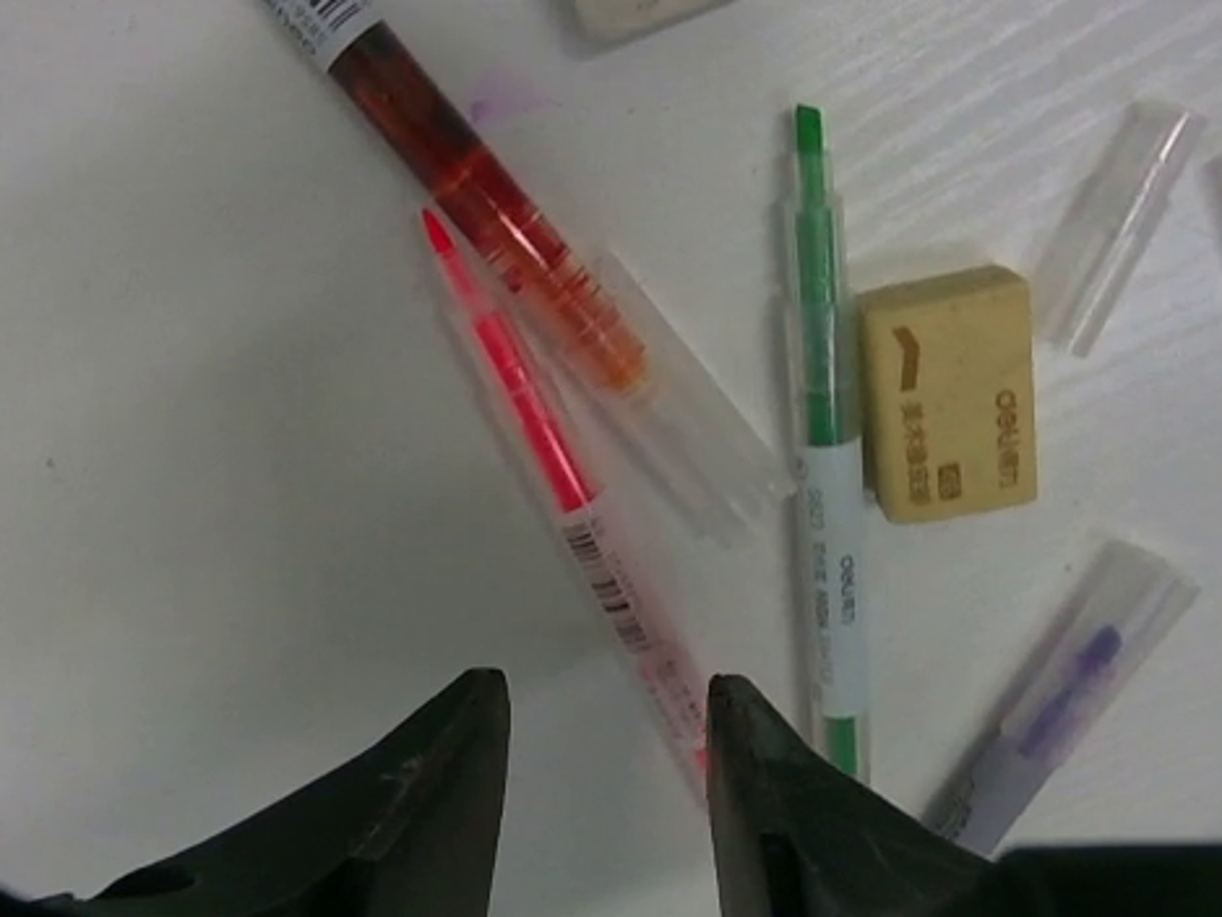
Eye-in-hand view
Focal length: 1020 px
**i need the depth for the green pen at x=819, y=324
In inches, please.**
5.7 in or so.

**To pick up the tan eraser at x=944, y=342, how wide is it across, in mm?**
Around 23 mm, I'd say.

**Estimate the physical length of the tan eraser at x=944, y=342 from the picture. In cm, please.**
Estimated 3.4 cm.

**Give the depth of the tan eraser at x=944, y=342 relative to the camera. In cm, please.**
That's 13.7 cm.

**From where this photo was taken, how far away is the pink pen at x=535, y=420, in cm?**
That's 15.1 cm.

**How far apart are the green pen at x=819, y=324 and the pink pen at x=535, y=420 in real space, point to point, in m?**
They're about 0.043 m apart.

